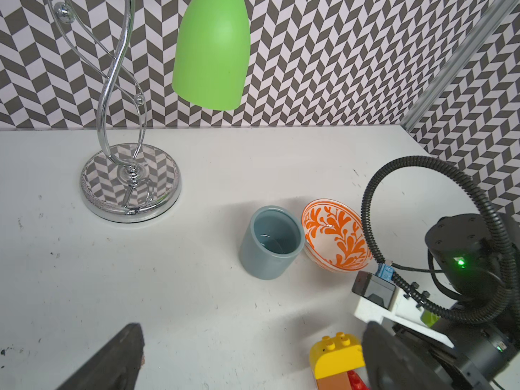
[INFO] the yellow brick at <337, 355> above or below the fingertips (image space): below
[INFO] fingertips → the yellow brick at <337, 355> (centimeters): 21.4
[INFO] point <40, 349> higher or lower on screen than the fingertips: lower
